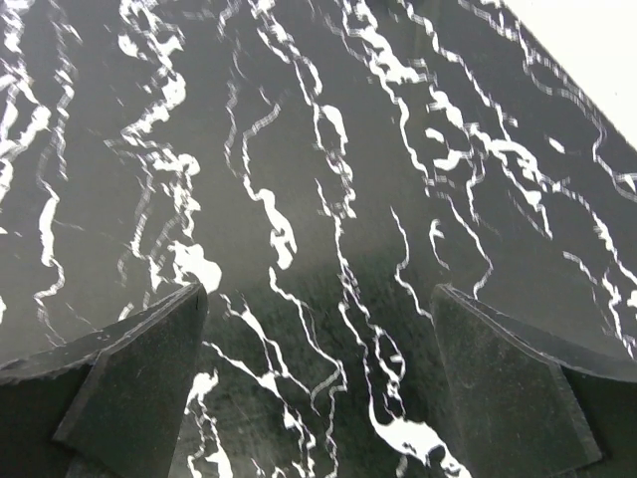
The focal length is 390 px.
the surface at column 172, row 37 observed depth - 31.2cm.
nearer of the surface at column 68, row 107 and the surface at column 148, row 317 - The surface at column 148, row 317.
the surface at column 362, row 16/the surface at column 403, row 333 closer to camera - The surface at column 403, row 333.
